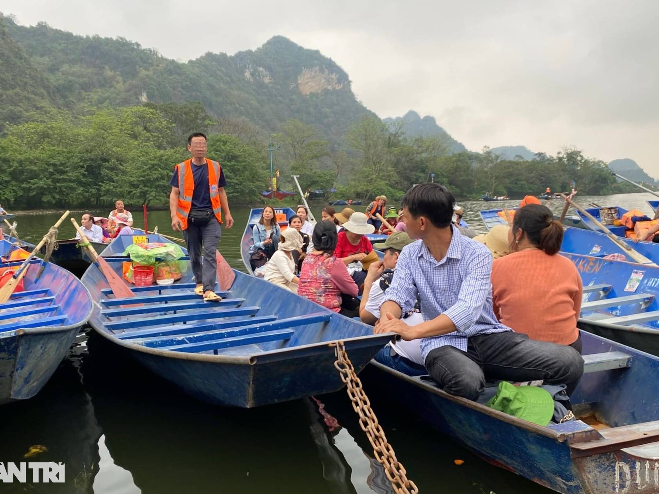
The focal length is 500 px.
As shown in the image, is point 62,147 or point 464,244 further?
point 62,147

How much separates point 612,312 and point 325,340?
347cm

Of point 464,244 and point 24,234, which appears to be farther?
point 24,234

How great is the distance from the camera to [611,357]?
314cm

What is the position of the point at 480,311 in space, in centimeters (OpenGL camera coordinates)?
(75, -32, -248)

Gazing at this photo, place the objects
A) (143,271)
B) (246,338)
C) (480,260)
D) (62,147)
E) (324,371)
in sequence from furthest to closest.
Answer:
(62,147) → (143,271) → (246,338) → (324,371) → (480,260)

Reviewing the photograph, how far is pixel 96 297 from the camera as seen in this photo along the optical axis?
5099 millimetres

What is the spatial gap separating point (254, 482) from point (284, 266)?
270cm

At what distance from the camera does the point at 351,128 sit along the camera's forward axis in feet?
192

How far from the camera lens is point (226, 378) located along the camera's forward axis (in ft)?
9.44

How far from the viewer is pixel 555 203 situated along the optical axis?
4343cm

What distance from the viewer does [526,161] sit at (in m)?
69.6

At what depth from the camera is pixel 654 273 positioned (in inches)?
212

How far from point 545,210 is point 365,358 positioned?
1340 millimetres

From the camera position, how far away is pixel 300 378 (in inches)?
117

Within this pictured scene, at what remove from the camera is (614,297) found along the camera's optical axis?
5815mm

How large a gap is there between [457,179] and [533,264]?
58.7 m

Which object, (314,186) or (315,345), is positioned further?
(314,186)

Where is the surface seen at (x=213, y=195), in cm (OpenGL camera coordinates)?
(-115, 52, -494)

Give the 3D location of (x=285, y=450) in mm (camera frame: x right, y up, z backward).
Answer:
(-288, -1319, -3219)

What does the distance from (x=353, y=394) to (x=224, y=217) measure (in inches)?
120

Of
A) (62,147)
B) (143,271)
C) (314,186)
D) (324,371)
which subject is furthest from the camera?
(314,186)

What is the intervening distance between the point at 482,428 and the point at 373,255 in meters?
3.23
